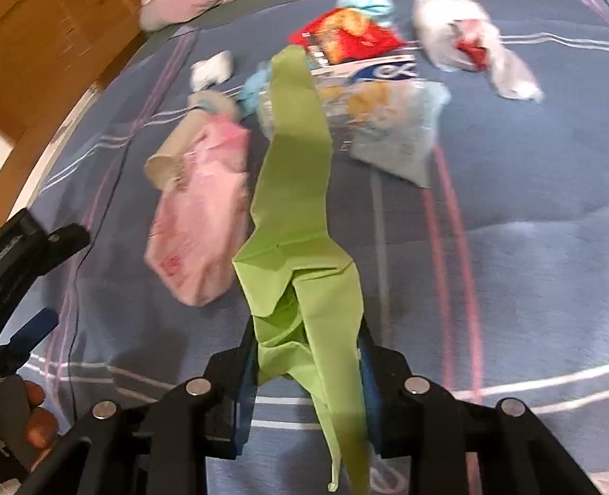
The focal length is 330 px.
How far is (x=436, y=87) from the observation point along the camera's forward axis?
0.637 feet

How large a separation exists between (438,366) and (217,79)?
0.373 m

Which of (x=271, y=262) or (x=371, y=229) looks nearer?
(x=271, y=262)

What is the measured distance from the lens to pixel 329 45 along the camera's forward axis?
0.809 feet

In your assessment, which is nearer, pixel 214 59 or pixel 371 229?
pixel 371 229

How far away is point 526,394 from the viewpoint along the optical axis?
11.4cm

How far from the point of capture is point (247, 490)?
136 mm

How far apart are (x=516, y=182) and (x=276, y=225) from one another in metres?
0.153

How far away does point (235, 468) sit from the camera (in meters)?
0.143

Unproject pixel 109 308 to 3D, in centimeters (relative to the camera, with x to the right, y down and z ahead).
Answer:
(-16.4, 5.2, 23.4)

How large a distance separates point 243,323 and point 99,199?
27.3 centimetres

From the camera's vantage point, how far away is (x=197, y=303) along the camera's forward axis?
0.180 meters

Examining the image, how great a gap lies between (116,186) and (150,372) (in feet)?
0.772

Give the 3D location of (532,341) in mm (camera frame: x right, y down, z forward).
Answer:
(110, 46, 123)

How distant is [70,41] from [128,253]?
0.743 m

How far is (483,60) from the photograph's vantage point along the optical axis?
0.201 m

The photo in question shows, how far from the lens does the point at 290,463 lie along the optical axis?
0.139 meters

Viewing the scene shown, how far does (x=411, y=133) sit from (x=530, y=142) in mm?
87

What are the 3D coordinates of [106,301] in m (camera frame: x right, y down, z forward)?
(-0.171, 0.047, 0.240)

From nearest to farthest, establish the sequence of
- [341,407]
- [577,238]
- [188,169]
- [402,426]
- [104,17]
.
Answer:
[402,426] → [341,407] → [577,238] → [188,169] → [104,17]

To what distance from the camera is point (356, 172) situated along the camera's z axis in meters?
0.212

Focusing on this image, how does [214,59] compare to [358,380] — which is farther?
[214,59]

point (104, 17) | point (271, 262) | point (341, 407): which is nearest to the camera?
point (341, 407)
